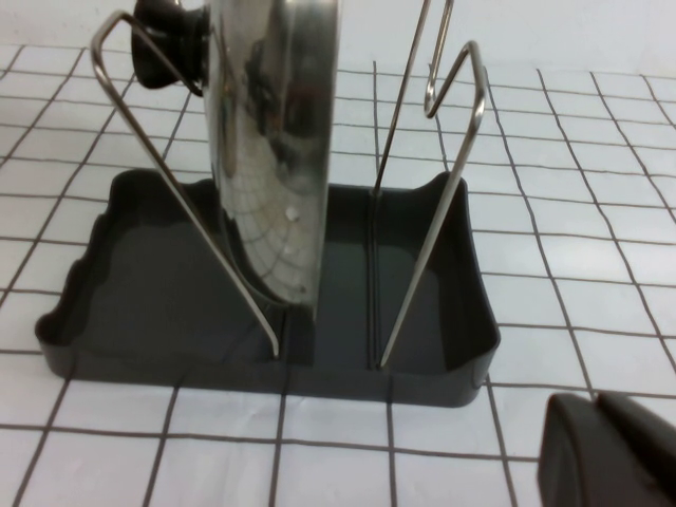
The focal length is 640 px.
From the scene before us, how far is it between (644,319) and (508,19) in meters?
0.290

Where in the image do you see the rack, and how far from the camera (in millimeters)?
(265, 350), 324 millimeters

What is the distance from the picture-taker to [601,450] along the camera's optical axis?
3.62 inches

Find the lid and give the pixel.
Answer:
[280,148]

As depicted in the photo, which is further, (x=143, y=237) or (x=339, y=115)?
(x=339, y=115)

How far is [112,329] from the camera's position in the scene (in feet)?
1.065

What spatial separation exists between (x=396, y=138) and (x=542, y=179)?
110 millimetres

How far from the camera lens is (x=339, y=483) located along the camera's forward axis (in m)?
0.276

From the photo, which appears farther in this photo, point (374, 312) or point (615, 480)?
point (374, 312)

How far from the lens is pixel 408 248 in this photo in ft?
1.282

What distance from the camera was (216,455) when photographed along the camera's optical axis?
0.918 feet

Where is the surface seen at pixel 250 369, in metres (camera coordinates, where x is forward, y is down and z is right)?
(0.296, 0.047, -0.039)

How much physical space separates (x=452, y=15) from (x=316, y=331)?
32.8cm

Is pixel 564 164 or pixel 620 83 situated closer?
pixel 564 164

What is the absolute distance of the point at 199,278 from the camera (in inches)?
14.01

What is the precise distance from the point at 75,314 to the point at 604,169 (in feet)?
1.236

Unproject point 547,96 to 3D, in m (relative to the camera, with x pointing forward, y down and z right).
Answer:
(0.553, -0.146, 0.181)

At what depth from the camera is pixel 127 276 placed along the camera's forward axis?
1.154 ft

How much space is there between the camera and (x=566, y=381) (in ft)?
1.081
